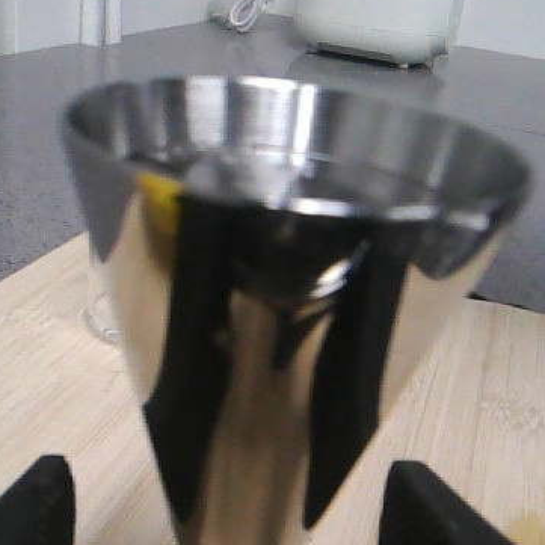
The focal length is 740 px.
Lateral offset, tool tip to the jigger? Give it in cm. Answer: right 0.4
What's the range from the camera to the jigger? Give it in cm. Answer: 5.8
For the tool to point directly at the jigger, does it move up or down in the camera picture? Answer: up
